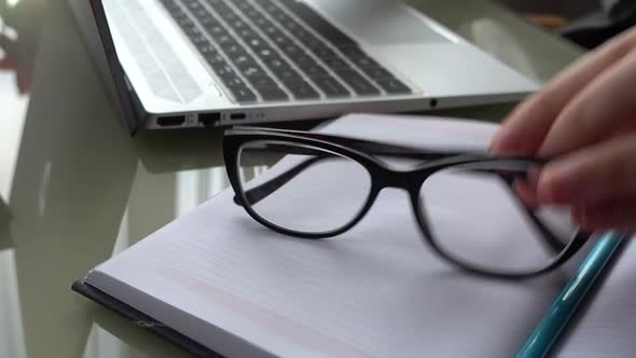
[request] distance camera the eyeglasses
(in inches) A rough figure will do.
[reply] 16 in
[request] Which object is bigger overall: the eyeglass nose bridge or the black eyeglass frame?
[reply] The black eyeglass frame
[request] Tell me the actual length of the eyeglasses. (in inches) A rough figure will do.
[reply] 5 in
